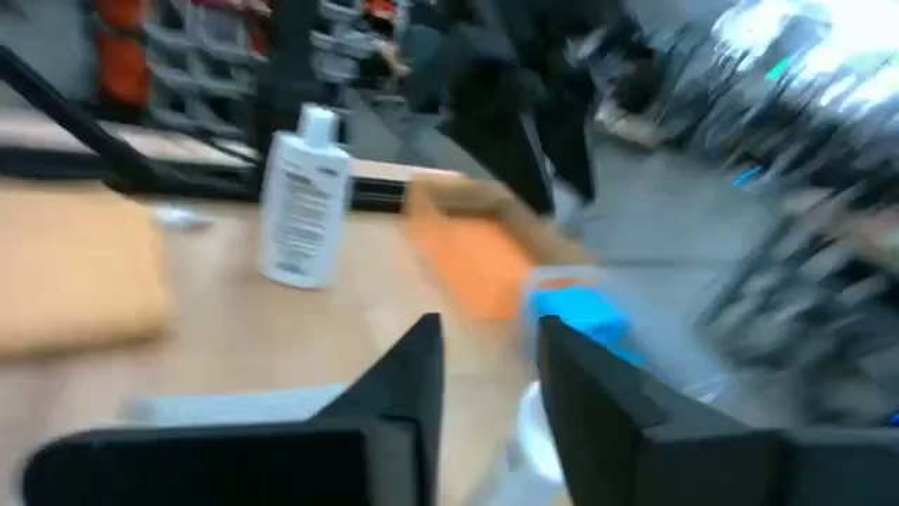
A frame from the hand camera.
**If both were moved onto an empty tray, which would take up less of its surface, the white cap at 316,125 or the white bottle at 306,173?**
the white cap

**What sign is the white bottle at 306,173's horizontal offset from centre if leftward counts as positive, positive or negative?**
positive

